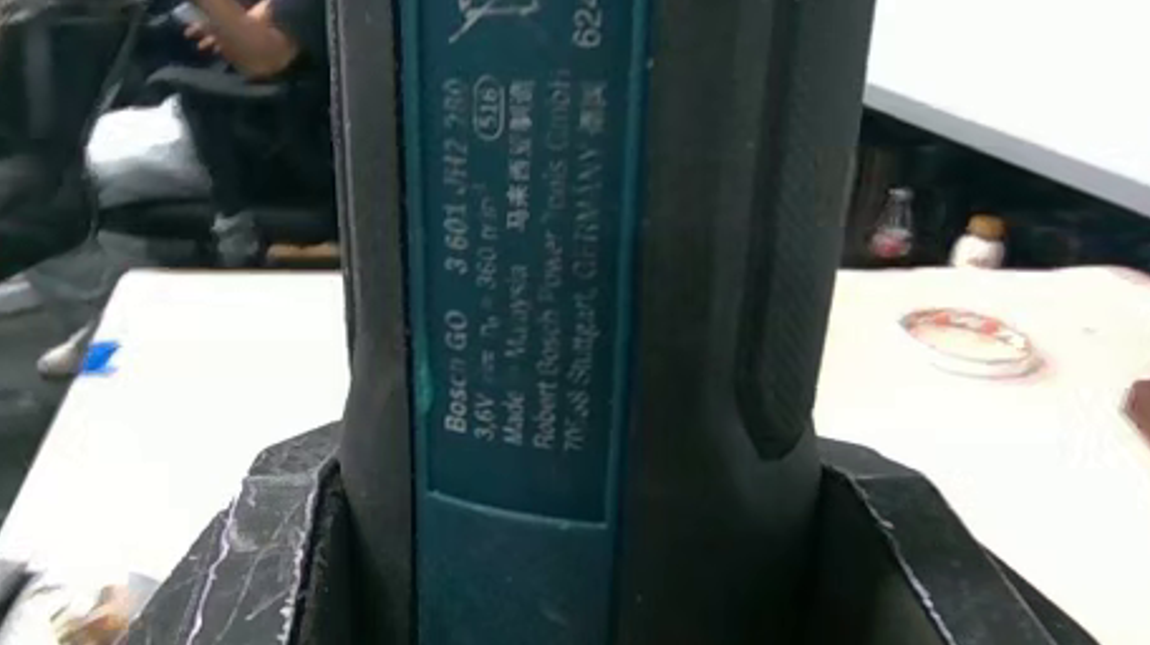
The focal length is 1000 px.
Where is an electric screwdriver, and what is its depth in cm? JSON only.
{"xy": [601, 102], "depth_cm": 5.8}
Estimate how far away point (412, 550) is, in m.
0.071
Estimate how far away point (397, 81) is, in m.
0.061
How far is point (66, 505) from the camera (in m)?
0.453
